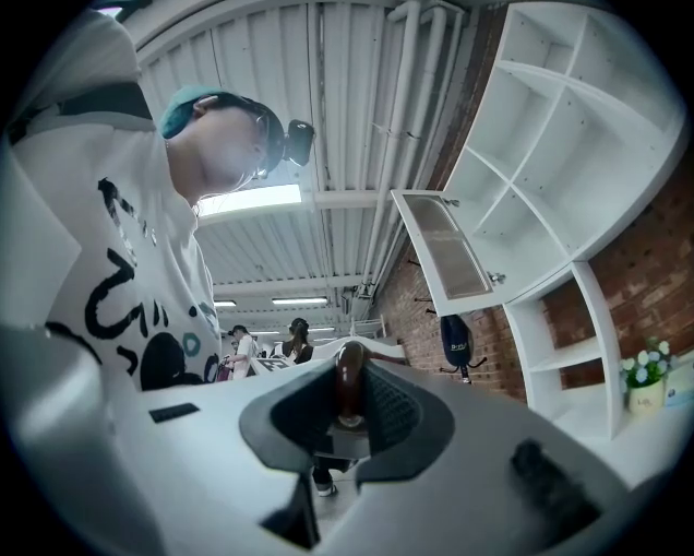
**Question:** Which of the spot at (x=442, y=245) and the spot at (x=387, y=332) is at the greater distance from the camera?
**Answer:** The spot at (x=387, y=332).

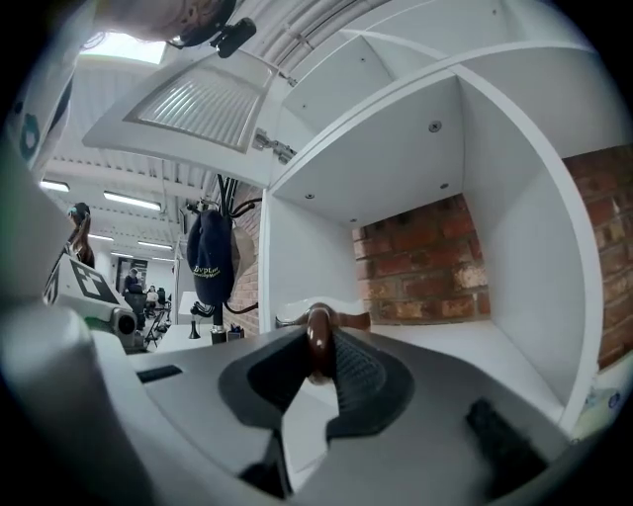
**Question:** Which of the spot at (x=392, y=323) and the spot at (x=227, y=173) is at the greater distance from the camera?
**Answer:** The spot at (x=392, y=323).

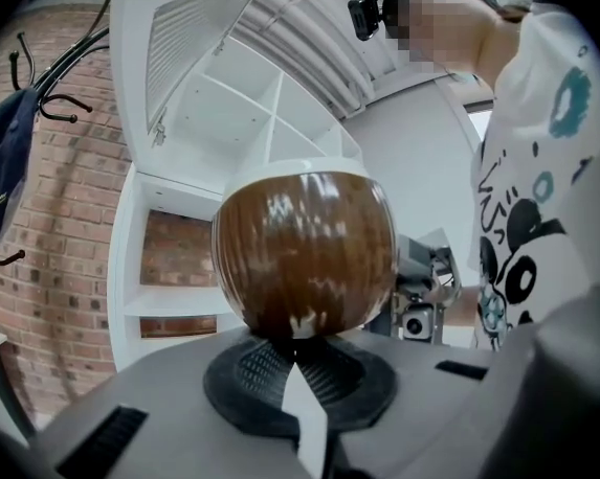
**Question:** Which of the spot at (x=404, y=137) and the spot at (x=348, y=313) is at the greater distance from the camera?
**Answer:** The spot at (x=404, y=137).

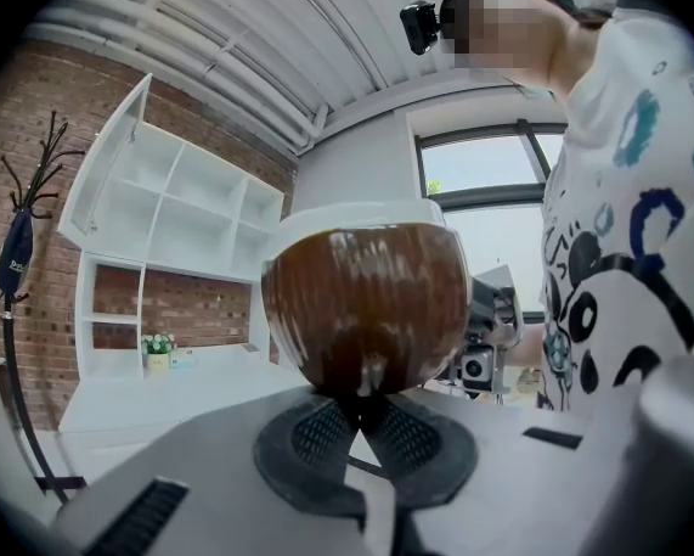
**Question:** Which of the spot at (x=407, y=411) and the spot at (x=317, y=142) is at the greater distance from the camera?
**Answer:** The spot at (x=317, y=142).

